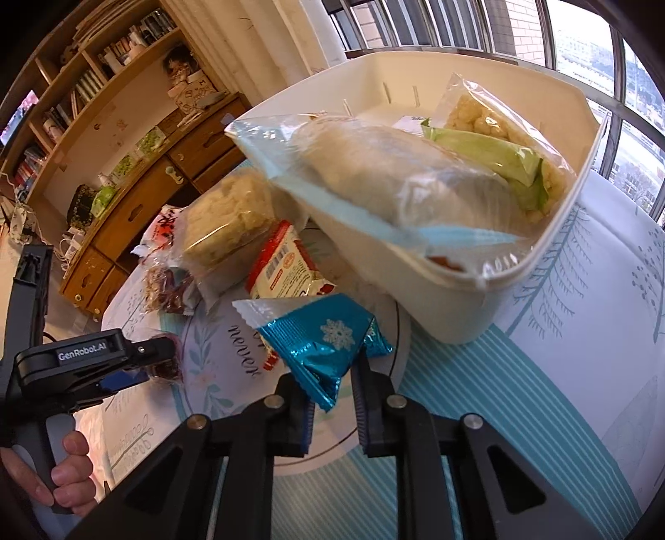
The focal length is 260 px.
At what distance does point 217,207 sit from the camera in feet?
0.578

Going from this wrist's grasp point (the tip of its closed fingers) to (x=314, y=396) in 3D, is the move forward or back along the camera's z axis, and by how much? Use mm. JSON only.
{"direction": "back", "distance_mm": 48}

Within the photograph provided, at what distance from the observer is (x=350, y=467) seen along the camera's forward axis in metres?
0.116

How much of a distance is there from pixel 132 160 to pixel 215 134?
0.716 m

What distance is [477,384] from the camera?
115 mm

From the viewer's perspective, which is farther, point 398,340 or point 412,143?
point 398,340

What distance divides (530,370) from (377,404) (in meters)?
0.100

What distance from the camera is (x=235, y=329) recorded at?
195mm

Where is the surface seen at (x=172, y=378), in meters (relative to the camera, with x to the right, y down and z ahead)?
(-0.143, 0.082, 0.183)

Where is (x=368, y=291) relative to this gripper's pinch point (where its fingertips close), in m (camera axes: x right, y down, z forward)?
(0.022, -0.033, 0.039)

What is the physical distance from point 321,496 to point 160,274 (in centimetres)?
26.3

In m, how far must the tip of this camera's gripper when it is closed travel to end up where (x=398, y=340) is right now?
0.041

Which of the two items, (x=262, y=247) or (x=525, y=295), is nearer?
(x=525, y=295)

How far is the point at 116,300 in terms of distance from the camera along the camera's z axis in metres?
0.338

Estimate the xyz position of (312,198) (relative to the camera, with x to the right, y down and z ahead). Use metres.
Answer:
(-0.006, -0.024, 0.066)

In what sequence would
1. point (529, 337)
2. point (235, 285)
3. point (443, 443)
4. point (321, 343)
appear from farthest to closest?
point (235, 285) > point (529, 337) > point (321, 343) > point (443, 443)

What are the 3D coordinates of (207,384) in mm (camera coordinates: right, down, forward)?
(-102, 79, 178)

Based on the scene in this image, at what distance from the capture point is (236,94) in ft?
2.212

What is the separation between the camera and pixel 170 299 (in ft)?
0.743

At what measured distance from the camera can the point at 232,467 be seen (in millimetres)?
47

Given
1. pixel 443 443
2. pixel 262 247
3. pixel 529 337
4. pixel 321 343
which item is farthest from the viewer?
pixel 262 247

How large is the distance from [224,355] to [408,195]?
184mm

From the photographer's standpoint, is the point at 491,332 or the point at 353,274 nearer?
the point at 491,332

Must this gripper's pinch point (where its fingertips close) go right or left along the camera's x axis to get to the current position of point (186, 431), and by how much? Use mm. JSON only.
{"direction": "left", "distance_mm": 45}

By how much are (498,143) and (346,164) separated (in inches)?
3.03

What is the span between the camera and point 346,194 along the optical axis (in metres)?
0.063

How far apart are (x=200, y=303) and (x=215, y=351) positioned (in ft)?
0.202
